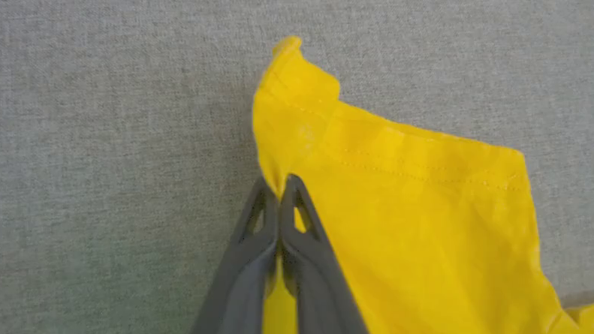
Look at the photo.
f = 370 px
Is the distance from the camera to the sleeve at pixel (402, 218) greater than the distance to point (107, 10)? yes
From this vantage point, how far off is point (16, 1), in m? Estimated at 0.115 metres.
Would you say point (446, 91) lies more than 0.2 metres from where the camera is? no
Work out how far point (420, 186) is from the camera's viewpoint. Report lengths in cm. Roughly 15.4 centimetres from the viewpoint.
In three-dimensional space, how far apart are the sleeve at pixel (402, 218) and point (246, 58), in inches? Just about 3.4 inches.
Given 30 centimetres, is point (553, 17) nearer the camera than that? yes
